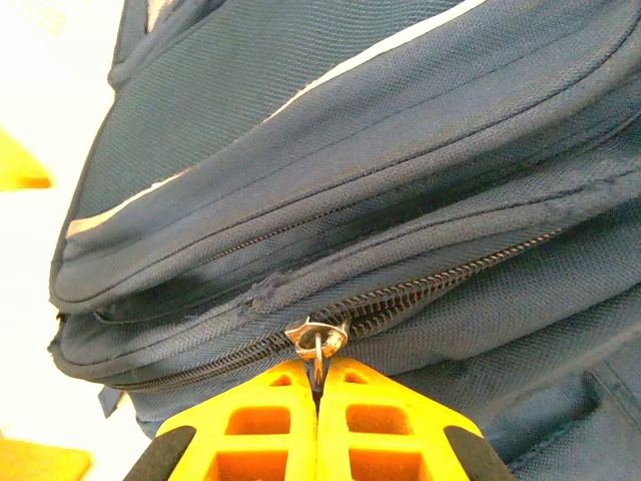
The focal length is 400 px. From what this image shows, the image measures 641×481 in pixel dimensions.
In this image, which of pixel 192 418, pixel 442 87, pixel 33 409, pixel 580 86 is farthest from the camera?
pixel 33 409

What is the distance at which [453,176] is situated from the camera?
10.5 centimetres

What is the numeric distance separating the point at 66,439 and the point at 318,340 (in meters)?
0.385

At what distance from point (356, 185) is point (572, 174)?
5.4 centimetres

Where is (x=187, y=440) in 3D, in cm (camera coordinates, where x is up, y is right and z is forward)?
(-3.1, -2.0, 6.0)

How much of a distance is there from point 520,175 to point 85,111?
1.619 feet

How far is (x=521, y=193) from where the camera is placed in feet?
0.318

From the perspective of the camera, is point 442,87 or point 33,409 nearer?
point 442,87

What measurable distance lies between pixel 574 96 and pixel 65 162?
51.1 centimetres

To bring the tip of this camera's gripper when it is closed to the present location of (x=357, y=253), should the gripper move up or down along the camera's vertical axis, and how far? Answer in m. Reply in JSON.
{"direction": "up", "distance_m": 0.030}

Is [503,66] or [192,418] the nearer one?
[192,418]

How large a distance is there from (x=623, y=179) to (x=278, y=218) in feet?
0.290

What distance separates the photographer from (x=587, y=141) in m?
0.098

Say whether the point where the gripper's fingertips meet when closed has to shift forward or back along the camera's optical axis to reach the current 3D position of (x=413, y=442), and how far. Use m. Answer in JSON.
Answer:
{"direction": "back", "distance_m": 0.034}

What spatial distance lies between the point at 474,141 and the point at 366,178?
0.028 meters

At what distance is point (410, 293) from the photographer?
0.337ft

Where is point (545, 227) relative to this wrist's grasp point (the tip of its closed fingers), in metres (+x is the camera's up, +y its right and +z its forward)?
(0.036, 0.054, 0.001)

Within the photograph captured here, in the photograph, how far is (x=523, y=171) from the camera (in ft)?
0.335

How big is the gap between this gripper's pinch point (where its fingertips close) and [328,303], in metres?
0.019

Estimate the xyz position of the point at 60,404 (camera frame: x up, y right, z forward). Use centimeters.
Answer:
(-15.9, -24.7, 37.5)

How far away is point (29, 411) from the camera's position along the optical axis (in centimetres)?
39.9

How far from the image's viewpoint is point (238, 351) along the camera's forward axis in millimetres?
113

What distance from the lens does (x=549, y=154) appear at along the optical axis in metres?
0.100

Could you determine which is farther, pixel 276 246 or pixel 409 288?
pixel 276 246

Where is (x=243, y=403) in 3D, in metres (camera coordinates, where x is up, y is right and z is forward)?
(-0.030, -0.014, 0.072)

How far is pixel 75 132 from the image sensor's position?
1.497 ft

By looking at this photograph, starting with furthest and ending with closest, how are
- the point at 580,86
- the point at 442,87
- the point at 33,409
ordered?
the point at 33,409, the point at 442,87, the point at 580,86
